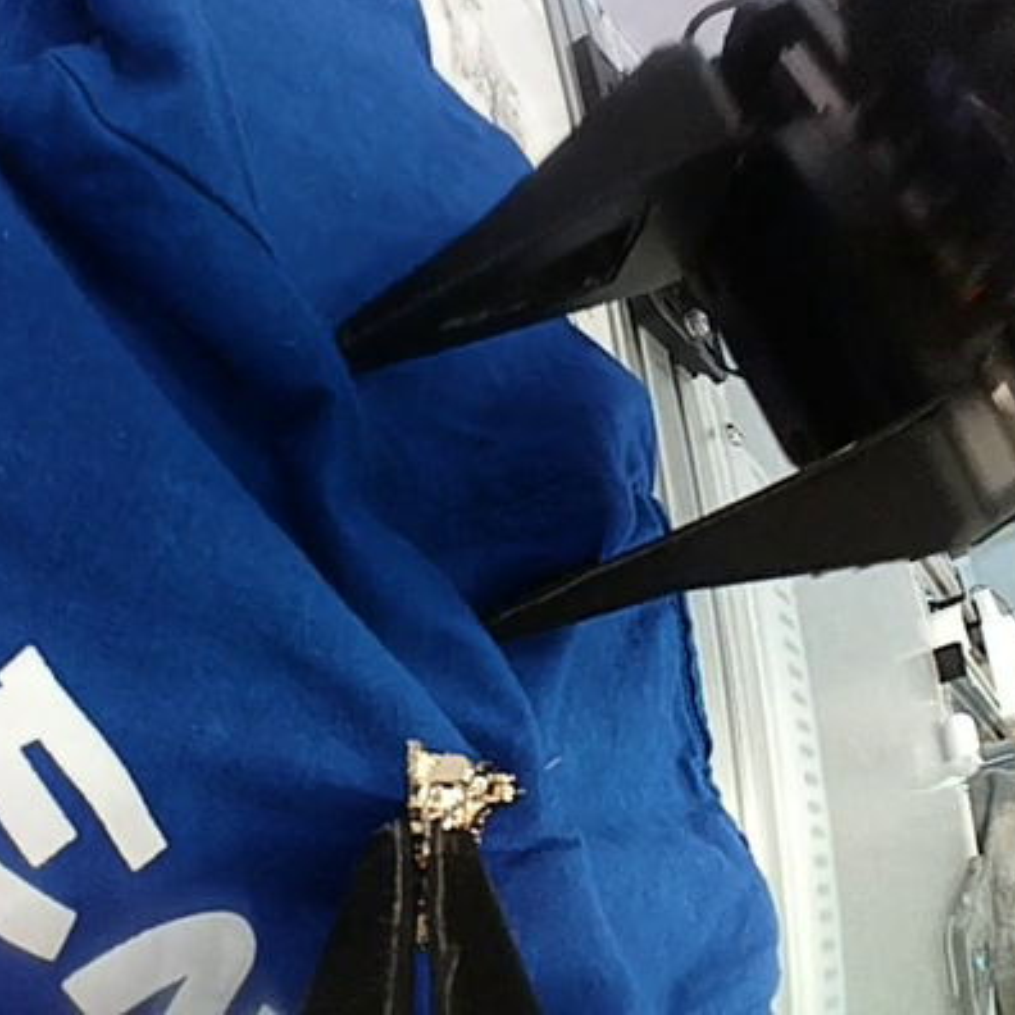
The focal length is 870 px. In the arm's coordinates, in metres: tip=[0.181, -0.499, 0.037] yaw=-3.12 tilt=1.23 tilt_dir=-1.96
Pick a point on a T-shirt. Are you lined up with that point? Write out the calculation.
T-shirt: pixel (29, 611)
Where the gripper would land if lowered vertically: (295, 876)
Offset right in the picture: about -0.042 m
Offset up in the picture: about 0.027 m
Picture right, in the arm's axes = (cos(yaw), sin(yaw)) = (cos(-3.12), sin(-3.12)) = (-1.000, -0.022)
Picture up, in the arm's axes = (-sin(yaw), cos(yaw)) = (0.022, -1.000)
Move = offset right * picture right + offset up * picture up = -0.042 * (-1.000, -0.022) + 0.027 * (0.022, -1.000) = (0.043, -0.026) m
Goal = tip + move = (0.181, -0.499) + (0.043, -0.026) = (0.224, -0.525) m
Distance to move = sqrt(0.043^2 + (-0.026)^2) = 0.050 m
Lined up (within 0.02 m)? 0.050 >= 0.02, so no
